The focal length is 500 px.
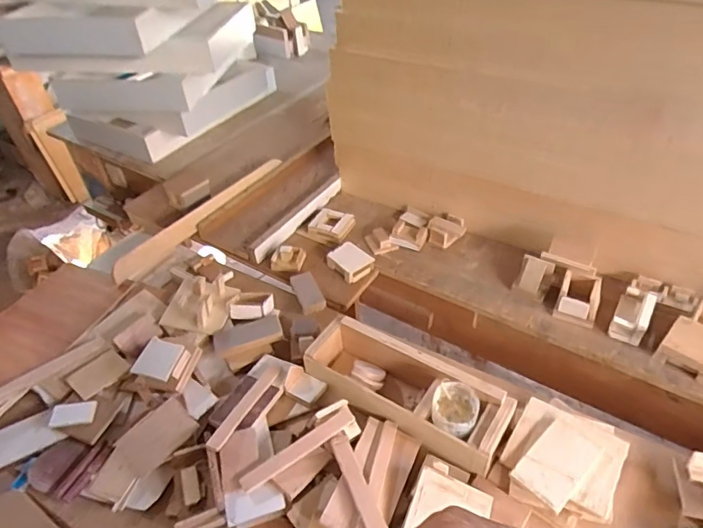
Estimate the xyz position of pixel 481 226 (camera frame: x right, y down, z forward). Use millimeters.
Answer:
(275, -79, 1061)

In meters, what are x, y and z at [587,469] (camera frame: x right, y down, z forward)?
(0.312, 0.271, 0.661)

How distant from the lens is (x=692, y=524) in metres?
0.657

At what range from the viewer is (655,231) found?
2.875 ft

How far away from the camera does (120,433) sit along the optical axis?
2.520 ft

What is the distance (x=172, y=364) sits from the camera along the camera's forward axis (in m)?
0.799

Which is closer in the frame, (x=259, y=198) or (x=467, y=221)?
(x=467, y=221)

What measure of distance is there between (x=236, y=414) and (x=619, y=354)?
2.081 feet

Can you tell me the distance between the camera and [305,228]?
111.9 centimetres

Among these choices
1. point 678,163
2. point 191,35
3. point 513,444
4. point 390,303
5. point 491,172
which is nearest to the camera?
point 513,444

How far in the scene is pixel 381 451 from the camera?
2.349 feet

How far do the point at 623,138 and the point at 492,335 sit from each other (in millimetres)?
460

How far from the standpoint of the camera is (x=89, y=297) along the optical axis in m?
1.033

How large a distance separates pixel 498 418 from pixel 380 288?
46.3cm

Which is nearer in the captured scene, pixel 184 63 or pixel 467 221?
pixel 467 221

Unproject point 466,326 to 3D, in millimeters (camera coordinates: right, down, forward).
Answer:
(254, 137, 1101)

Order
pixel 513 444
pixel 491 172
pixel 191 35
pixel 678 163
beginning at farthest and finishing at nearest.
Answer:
pixel 191 35
pixel 491 172
pixel 678 163
pixel 513 444

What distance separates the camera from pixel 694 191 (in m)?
0.815

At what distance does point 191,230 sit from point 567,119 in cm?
78.1

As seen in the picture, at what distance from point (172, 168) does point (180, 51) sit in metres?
0.299

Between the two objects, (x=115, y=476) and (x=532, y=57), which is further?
(x=532, y=57)

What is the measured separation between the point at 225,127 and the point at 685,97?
116.0 cm

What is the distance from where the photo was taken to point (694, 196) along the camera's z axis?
82.0 centimetres
